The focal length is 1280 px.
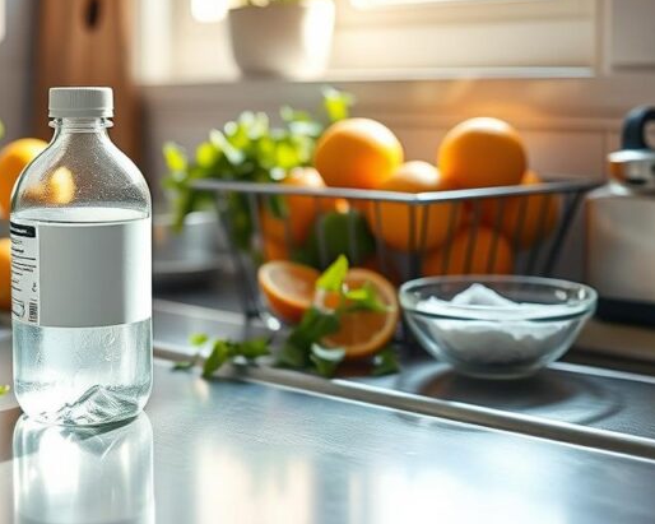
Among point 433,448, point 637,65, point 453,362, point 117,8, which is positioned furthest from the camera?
point 117,8

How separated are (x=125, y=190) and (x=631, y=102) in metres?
0.57

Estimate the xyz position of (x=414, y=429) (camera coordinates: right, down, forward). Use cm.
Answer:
(6, 11, 86)

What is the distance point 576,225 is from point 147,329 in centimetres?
58

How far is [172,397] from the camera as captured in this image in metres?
0.94

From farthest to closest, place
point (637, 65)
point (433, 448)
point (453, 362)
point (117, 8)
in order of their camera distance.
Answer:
point (117, 8)
point (637, 65)
point (453, 362)
point (433, 448)

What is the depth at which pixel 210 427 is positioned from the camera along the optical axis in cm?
86

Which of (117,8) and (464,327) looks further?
(117,8)

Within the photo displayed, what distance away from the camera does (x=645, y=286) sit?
1.09 metres

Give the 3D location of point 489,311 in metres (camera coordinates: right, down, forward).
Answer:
(0.12, 0.04, 0.96)

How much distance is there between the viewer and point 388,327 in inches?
40.8

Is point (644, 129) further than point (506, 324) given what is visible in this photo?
Yes

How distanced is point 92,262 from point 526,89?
0.64m

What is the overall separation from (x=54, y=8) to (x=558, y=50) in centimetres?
75

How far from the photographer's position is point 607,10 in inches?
48.8

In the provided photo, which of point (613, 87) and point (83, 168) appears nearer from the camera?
point (83, 168)

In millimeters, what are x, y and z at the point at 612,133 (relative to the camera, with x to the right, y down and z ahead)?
(275, -124, 1252)

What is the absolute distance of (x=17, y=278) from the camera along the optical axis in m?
0.81

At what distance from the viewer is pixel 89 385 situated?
2.76 feet

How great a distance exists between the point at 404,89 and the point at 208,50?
49 centimetres

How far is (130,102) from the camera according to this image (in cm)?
174

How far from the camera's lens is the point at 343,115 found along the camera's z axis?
54.6 inches

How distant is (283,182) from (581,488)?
1.83 ft
